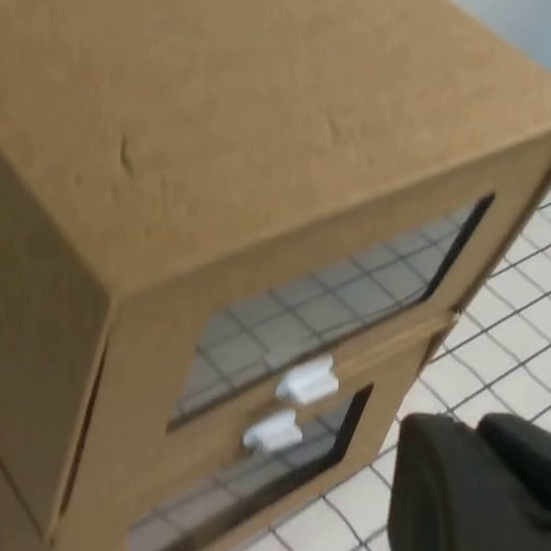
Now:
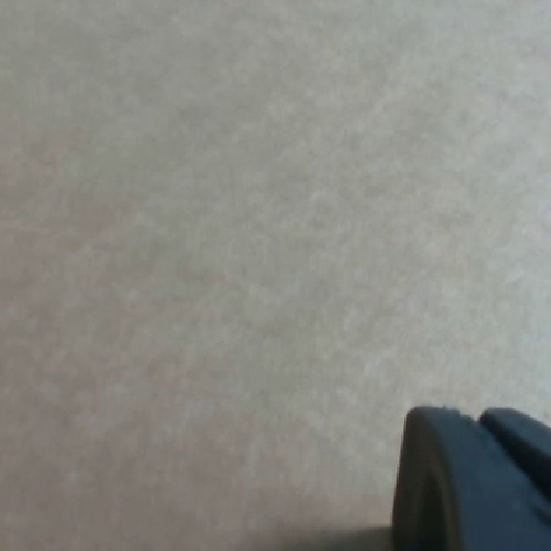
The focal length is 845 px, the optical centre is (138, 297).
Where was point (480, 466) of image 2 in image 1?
on the gripper
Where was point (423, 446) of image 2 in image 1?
on the gripper
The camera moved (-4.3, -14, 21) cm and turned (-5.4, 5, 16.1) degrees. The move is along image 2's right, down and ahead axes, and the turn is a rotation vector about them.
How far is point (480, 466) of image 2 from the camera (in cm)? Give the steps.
Same point in image 1: it moves with the camera, so can't triangulate
Depth by eye ≈ 9.8 cm
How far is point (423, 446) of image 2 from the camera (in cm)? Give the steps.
Same point in image 1: it moves with the camera, so can't triangulate
Depth by eye ≈ 10.8 cm
